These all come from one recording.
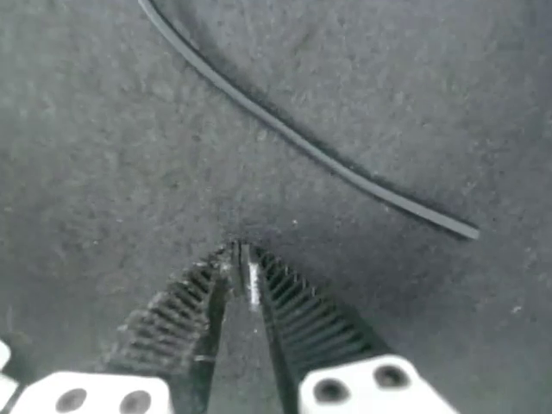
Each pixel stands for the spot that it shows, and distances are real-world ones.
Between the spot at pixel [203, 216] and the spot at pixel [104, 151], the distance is 33 mm.
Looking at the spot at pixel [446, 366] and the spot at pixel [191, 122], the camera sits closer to the spot at pixel [191, 122].
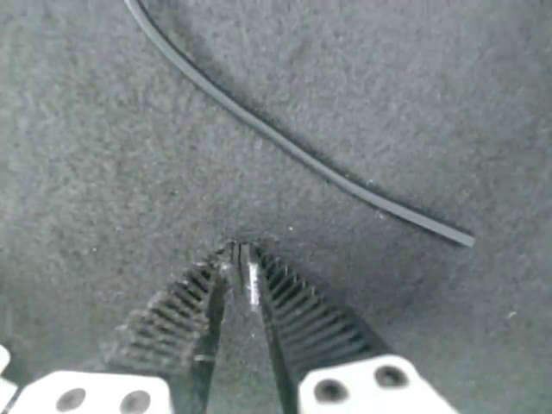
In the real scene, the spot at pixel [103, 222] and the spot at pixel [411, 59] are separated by 100 mm, point to point.
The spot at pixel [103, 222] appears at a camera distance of 120 mm.
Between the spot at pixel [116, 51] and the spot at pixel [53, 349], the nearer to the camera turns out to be the spot at pixel [116, 51].
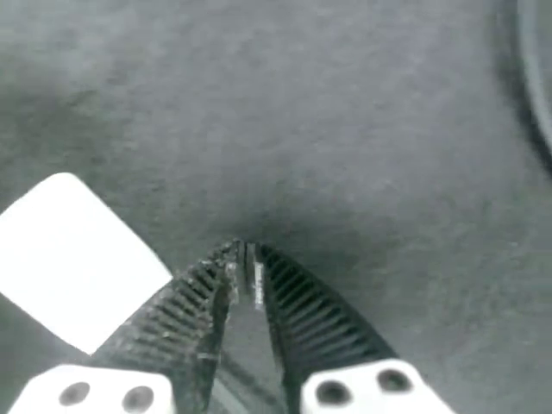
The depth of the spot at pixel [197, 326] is 91 mm.
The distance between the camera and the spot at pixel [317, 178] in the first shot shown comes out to 113 mm.
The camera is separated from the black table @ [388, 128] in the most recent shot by 106 mm.
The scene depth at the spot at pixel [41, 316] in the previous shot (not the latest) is 130 mm.
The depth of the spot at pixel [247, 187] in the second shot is 116 mm.
